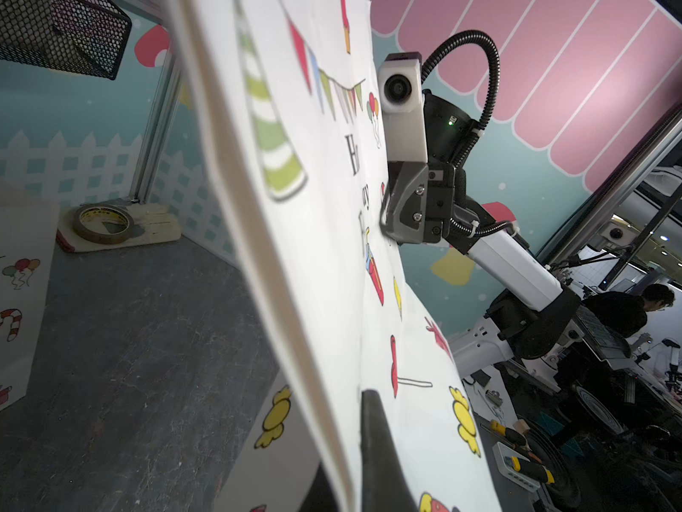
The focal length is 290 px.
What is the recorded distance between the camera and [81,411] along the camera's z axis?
1.289ft

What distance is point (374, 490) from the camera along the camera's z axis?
0.062 m

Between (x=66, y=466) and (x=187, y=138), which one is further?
(x=187, y=138)

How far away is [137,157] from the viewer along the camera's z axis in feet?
2.477

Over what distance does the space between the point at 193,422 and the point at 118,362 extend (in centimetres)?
14.6

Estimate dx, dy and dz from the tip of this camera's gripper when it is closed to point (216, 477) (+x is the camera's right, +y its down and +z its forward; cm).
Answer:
(-17.5, 23.6, 31.1)

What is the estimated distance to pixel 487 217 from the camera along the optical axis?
1.217ft

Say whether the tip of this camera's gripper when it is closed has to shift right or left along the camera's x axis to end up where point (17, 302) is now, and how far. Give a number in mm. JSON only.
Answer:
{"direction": "left", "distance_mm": 317}

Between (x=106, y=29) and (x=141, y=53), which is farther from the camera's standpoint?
(x=141, y=53)

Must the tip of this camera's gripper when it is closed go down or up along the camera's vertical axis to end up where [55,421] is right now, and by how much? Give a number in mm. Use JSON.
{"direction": "down", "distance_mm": 141}

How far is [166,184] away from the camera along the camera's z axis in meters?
0.807

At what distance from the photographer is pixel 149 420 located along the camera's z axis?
1.384 feet

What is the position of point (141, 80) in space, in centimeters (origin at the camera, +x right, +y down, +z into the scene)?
(-44.2, -36.5, 64.7)

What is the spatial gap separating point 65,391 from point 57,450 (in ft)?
0.233

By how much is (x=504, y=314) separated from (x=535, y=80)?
469 millimetres

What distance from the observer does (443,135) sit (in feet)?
0.989

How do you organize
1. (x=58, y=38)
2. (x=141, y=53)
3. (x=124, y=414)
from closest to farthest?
(x=58, y=38) → (x=124, y=414) → (x=141, y=53)

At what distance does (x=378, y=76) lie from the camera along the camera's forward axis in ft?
0.722

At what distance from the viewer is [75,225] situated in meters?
0.589

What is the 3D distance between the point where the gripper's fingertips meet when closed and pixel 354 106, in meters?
0.122

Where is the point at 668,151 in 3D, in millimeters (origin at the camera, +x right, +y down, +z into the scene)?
(675, -201, 548)

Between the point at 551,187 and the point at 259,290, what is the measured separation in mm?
777

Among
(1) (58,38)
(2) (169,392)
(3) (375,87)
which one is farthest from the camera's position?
(2) (169,392)

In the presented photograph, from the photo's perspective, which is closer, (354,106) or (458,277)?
(354,106)

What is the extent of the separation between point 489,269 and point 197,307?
560 mm

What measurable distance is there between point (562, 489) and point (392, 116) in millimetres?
233

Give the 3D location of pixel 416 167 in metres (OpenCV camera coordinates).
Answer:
(0.063, -0.069, 0.233)
